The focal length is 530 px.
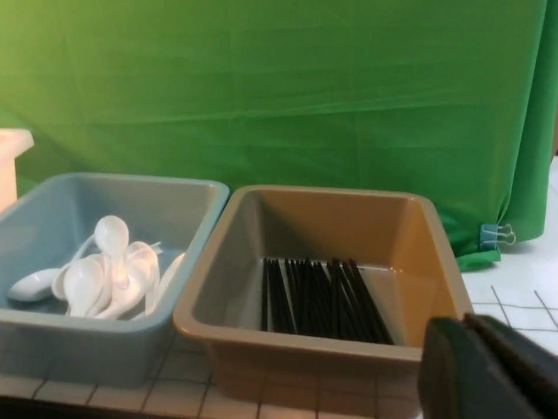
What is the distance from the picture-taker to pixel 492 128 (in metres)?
0.581

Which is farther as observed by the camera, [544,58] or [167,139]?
[167,139]

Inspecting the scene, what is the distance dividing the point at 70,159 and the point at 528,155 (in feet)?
1.812

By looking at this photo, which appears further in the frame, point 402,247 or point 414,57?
point 402,247

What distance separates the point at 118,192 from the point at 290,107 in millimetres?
246

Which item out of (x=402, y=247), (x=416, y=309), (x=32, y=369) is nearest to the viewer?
(x=32, y=369)

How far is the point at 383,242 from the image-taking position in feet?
2.092

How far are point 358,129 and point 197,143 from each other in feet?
0.625

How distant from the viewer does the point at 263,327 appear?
0.543m

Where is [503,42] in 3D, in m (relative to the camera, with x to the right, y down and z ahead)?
(0.224, -0.167, 0.539)

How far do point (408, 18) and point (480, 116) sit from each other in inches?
5.18

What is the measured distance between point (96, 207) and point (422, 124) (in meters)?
0.416

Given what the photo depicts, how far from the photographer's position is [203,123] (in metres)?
0.618

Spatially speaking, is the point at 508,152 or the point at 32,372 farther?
the point at 508,152

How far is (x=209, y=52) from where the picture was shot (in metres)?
0.578

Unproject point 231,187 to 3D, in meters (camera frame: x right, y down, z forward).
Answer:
(-0.059, -0.027, 0.654)

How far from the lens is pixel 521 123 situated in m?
0.582

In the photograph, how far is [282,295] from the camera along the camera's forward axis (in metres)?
0.593

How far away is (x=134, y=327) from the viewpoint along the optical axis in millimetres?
393

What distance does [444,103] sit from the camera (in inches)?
22.60

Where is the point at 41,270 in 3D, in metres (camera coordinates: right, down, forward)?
(-0.257, 0.066, 0.566)

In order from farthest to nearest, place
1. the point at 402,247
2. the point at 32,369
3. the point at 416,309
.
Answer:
the point at 402,247 → the point at 416,309 → the point at 32,369

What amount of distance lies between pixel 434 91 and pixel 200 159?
27.9cm
